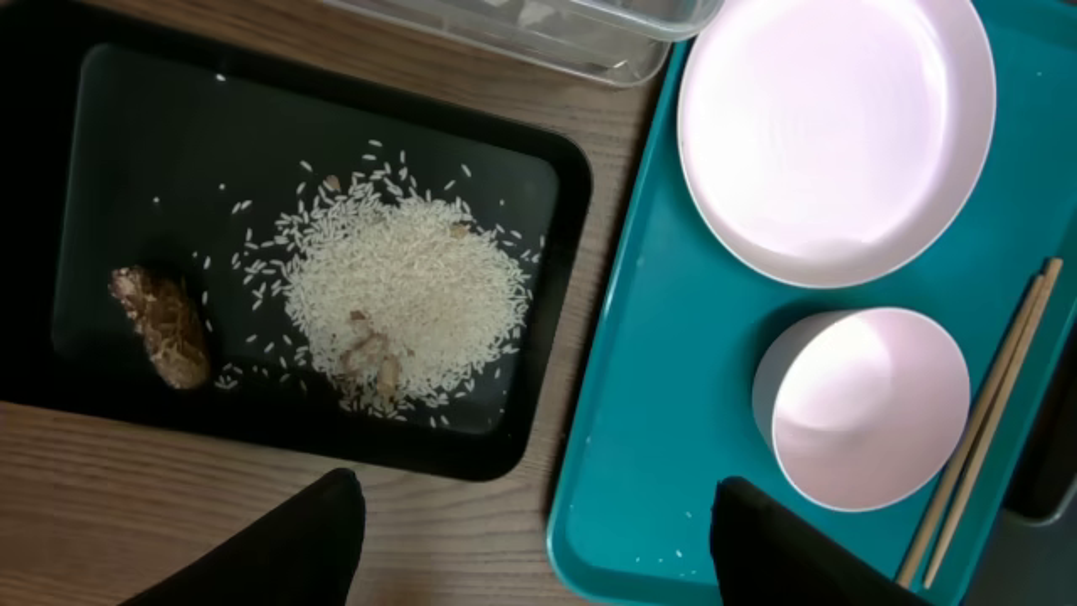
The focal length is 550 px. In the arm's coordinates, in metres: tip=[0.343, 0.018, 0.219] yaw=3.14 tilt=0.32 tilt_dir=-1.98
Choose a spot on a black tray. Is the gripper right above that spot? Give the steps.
Black tray: at (185, 128)
Where the gripper would land: (487, 301)
Gap right in the picture ≈ -0.154 m
Gap up in the picture ≈ 0.091 m
Picture right, in the arm's axes = (cos(yaw), sin(yaw)) = (cos(3.14), sin(3.14)) = (-1.000, 0.002)
Picture up, in the arm's axes = (-sin(yaw), cos(yaw)) = (-0.002, -1.000)
Move = gap right × picture right + gap up × picture up = -0.154 × (-1.000, 0.002) + 0.091 × (-0.002, -1.000) = (0.154, -0.091) m
New position = tip + move = (0.343, 0.018) + (0.154, -0.091) = (0.497, -0.073) m
Distance to move = √(0.154² + (-0.091)²) = 0.179 m
Lined up (within 0.02 m)? 0.179 ≥ 0.02, so no
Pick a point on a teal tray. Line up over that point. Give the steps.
Teal tray: at (694, 318)
Where the gripper would land: (487, 301)
Gap right in the picture ≈ 0.125 m
Gap up in the picture ≈ -0.013 m
Picture right, in the arm's axes = (cos(yaw), sin(yaw)) = (cos(3.14), sin(3.14)) = (-1.000, 0.002)
Picture up, in the arm's axes = (-sin(yaw), cos(yaw)) = (-0.002, -1.000)
Move = gap right × picture right + gap up × picture up = 0.125 × (-1.000, 0.002) + (-0.013) × (-0.002, -1.000) = (-0.125, 0.013) m
New position = tip + move = (0.343, 0.018) + (-0.125, 0.013) = (0.218, 0.031) m
Distance to move = √((-0.125)² + 0.013²) = 0.126 m
Lined up to begin with (within 0.02 m)? 0.126 ≥ 0.02, so no
